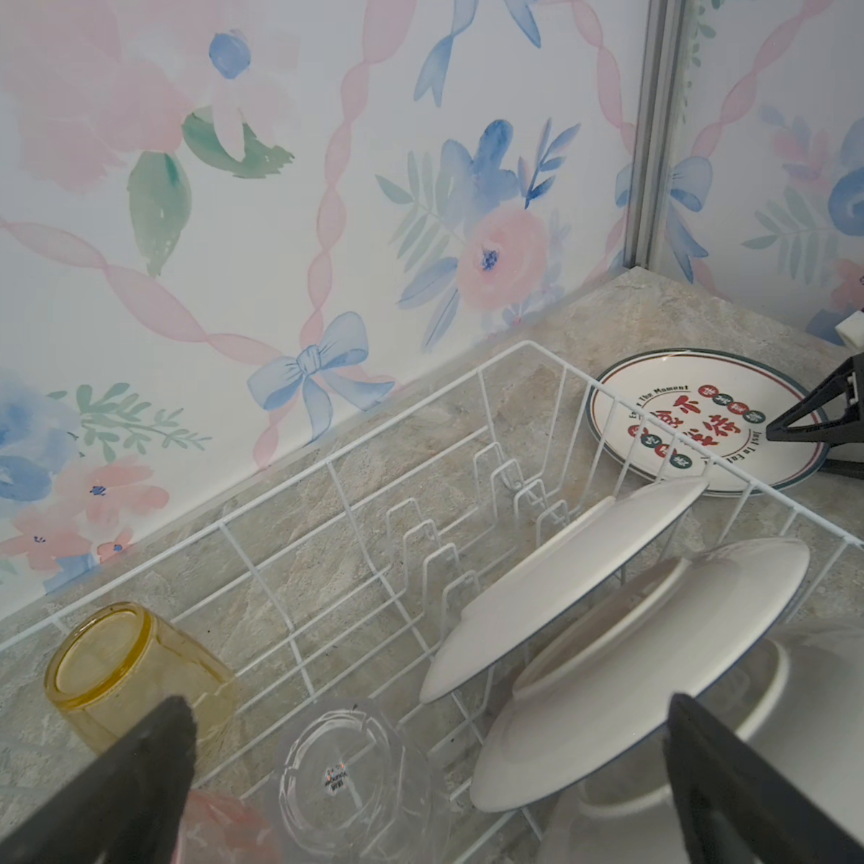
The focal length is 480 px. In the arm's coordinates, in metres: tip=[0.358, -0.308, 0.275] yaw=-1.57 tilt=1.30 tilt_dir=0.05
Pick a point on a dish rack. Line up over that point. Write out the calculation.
Dish rack: pixel (331, 577)
Going straight down, the gripper lands: below the image
Gap right in the image: about -0.128 m
Gap up in the image: about 0.209 m
Image right, in the arm's axes = (cos(yaw), sin(yaw)) = (cos(-1.57), sin(-1.57)) = (0.001, -1.000)
Image up, in the arm's axes = (-sin(yaw), cos(yaw)) = (1.000, 0.001)
Move = gap right * image right + gap up * image up = -0.128 * (0.001, -1.000) + 0.209 * (1.000, 0.001) = (0.209, 0.128) m
New position = tip + move = (0.358, -0.308) + (0.209, 0.128) = (0.567, -0.180) m
Distance to move = sqrt(0.209^2 + 0.128^2) = 0.245 m
Lined up before moving (within 0.02 m)? 0.245 >= 0.02, so no
